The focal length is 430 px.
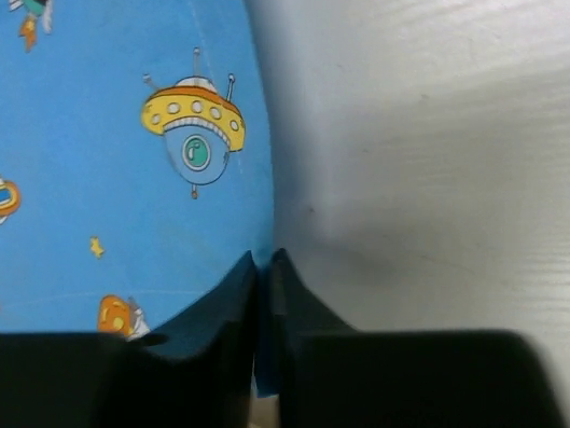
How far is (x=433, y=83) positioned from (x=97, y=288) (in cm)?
19.2

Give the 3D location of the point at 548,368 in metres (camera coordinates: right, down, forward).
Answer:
(0.089, 0.052, 0.145)

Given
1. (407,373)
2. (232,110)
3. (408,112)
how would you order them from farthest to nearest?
(232,110) > (408,112) > (407,373)

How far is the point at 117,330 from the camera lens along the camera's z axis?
22.8 centimetres

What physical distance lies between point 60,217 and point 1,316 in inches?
4.42

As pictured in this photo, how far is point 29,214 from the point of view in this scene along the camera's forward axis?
23.2 centimetres

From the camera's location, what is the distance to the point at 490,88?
0.410ft

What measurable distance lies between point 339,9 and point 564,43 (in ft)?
0.213

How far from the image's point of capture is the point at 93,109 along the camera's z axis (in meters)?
0.187

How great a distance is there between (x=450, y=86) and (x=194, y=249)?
0.121 metres

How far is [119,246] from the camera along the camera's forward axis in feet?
0.685

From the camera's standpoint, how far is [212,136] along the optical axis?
16.6 centimetres

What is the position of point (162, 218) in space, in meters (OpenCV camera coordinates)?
(-0.055, 0.002, 0.191)

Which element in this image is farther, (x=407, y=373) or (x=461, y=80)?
(x=461, y=80)

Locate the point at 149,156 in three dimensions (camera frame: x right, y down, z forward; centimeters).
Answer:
(-5.9, -2.5, 18.3)

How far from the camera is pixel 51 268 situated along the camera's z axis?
0.785ft

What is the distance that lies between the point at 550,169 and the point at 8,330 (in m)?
0.317

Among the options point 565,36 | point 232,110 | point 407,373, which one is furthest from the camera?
point 232,110

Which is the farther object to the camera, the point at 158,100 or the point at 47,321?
the point at 47,321

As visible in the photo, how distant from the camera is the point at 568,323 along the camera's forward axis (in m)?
0.138

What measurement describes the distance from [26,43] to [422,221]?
191mm

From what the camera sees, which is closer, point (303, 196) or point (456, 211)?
point (456, 211)

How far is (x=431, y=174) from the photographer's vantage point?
0.140m
